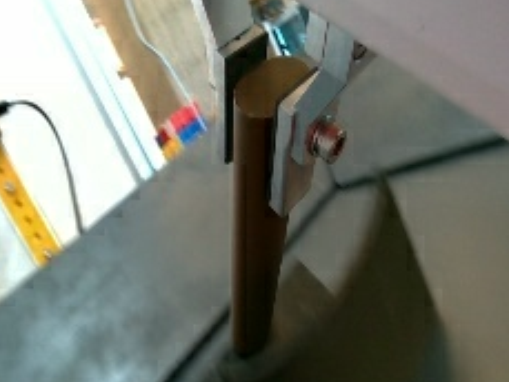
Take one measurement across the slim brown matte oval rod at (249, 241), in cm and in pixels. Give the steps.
Real span: about 14.6 cm
Endpoints: (235, 350), (275, 58)
Span in pixels = sqrt((275 - 235)^2 + (350 - 58)^2) = 295 px
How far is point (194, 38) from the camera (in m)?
3.001
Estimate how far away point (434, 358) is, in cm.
18.0
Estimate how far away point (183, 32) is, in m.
2.981
